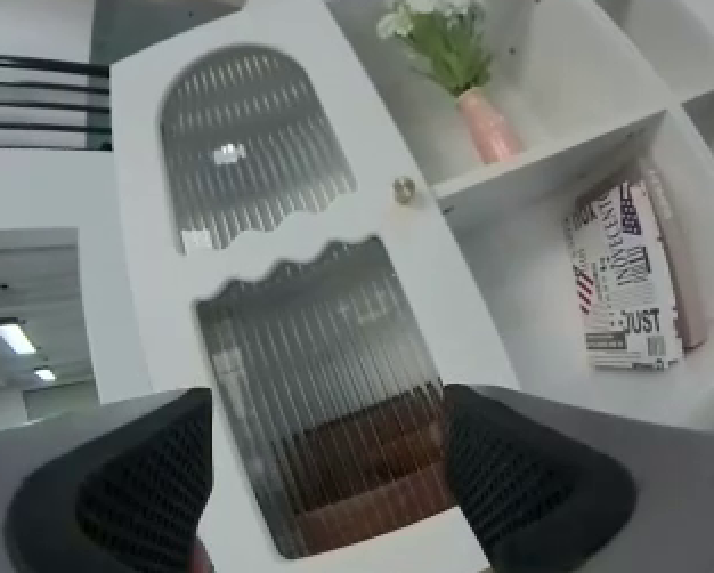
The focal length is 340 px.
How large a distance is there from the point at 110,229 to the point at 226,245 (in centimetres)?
156.9

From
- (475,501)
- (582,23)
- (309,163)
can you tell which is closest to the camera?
(475,501)

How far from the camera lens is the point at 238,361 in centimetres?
28.6

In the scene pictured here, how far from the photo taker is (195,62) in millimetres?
326

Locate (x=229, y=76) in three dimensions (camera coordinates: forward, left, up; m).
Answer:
(0.325, 0.144, 0.235)

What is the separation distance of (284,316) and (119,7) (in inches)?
155.12

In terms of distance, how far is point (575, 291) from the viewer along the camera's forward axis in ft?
1.796

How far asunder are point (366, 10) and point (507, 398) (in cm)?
50.8

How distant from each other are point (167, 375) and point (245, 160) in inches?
8.43

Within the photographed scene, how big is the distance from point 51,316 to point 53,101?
1800mm

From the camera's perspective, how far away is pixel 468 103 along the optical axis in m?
0.409

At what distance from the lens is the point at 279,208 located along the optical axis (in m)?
0.304

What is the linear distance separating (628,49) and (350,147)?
445 millimetres

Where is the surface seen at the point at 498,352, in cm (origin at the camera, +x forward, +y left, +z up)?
(28.1, -11.6, -5.7)

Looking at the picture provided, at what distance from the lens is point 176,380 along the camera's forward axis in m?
0.277

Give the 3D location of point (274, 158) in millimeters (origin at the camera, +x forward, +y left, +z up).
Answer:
(311, 79, 123)

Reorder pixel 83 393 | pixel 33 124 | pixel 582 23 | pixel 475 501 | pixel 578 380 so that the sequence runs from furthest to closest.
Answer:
pixel 83 393, pixel 33 124, pixel 578 380, pixel 582 23, pixel 475 501

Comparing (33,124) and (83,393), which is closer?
(33,124)

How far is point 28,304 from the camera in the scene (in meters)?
2.034

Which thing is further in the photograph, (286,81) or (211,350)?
(286,81)

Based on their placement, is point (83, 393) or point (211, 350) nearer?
point (211, 350)

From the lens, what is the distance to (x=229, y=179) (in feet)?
1.012

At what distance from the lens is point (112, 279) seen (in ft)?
4.545
